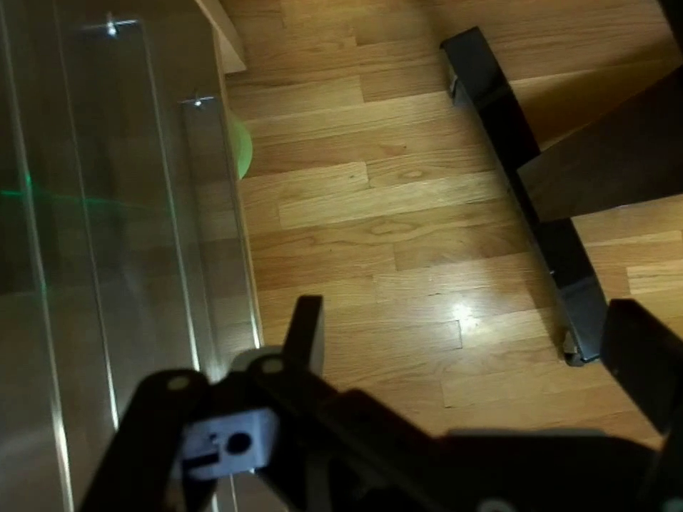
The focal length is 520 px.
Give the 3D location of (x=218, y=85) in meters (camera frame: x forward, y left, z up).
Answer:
(0.781, 0.180, 0.251)

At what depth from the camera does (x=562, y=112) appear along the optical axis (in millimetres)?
1101

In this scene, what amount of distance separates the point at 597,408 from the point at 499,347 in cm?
24.0

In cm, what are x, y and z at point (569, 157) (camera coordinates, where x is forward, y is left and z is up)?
(68.5, -30.4, 13.1)

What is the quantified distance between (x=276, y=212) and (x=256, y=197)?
5.3cm

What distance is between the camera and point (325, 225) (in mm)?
1120

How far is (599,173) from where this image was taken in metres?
0.621

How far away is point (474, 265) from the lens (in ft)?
3.611

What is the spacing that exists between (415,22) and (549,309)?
0.673m

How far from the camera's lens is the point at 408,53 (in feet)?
3.653

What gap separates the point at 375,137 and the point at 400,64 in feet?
0.543

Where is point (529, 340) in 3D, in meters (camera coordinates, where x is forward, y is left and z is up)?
(1.091, -0.397, -0.179)

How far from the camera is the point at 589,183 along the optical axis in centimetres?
66.0

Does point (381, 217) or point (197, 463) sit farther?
point (381, 217)

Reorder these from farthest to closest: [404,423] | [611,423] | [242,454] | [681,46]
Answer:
1. [611,423]
2. [681,46]
3. [242,454]
4. [404,423]

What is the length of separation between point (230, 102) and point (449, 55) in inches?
18.53

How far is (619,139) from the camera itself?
0.547 metres

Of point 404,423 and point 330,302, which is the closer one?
point 404,423

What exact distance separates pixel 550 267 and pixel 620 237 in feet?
0.898

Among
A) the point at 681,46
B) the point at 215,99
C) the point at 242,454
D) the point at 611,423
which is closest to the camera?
the point at 242,454

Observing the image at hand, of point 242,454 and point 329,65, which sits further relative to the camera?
point 329,65

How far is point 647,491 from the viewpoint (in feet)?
0.232

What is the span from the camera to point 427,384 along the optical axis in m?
1.104
